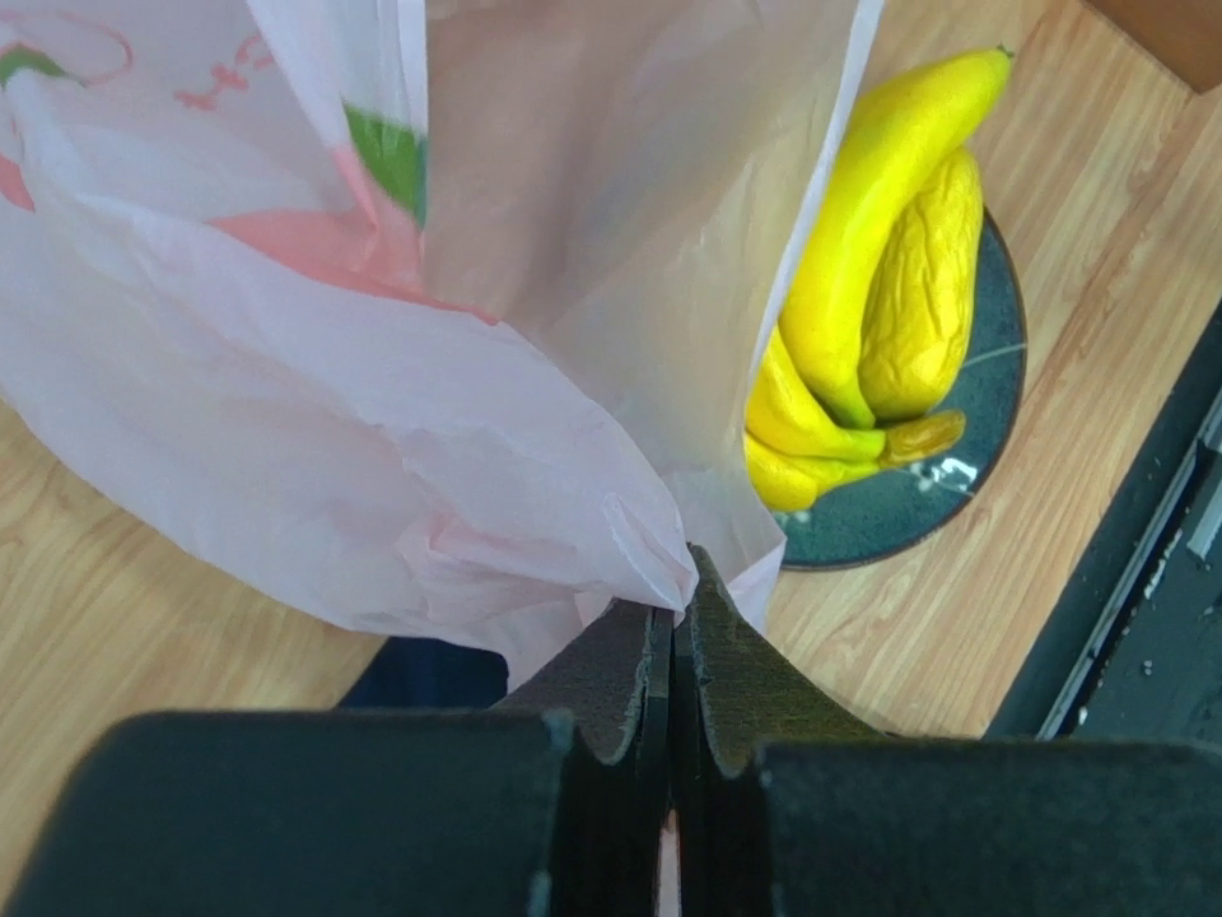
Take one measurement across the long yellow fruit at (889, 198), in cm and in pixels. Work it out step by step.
Real size ≈ 13.5 cm
Edge pixels: (814, 394), (941, 63)
Size in pixels = √((941 − 814)² + (394 − 63)²) = 355 px
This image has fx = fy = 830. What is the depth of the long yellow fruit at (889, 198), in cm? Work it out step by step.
Distance from the camera = focal length × real size / size in pixels = 830 × 13.5 / 355 = 31.6 cm
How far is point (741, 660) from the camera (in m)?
0.096
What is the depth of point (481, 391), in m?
0.116
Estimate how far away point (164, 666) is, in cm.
31.3
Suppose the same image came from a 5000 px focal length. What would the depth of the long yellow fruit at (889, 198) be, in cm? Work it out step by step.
Distance from the camera = focal length × real size / size in pixels = 5000 × 13.5 / 355 = 190.1 cm
